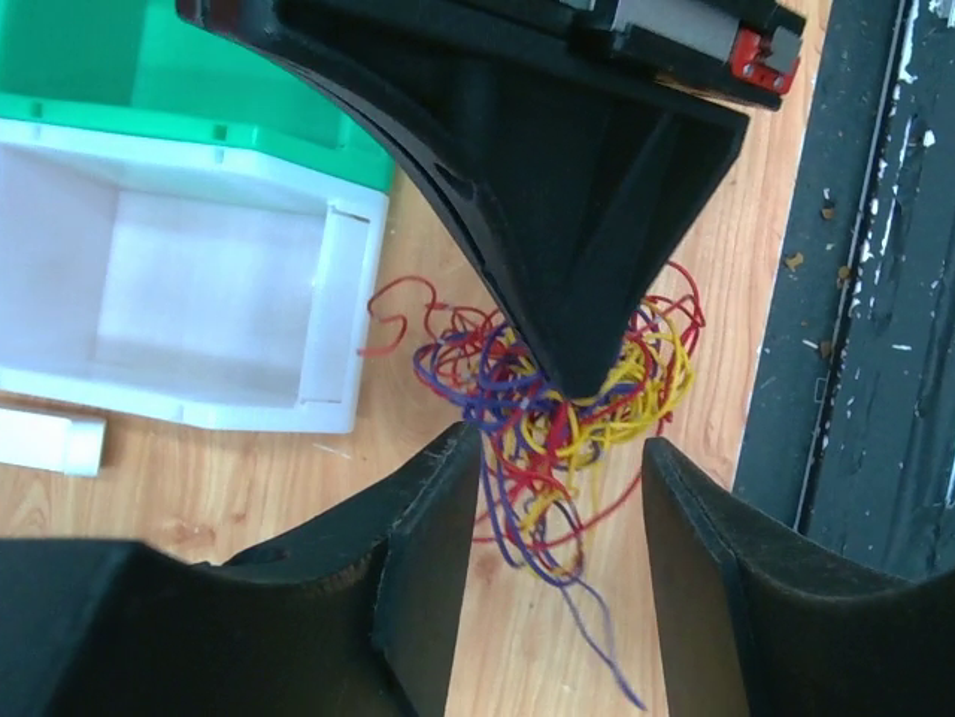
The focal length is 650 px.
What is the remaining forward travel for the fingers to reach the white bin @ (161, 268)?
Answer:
7.4in
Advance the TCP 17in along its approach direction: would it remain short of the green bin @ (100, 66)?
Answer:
no
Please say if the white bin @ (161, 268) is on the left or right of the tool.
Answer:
left
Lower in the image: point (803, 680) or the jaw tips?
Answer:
point (803, 680)
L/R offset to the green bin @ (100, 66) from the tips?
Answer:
left by 9.8in
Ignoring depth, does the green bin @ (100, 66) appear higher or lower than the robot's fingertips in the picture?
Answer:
higher
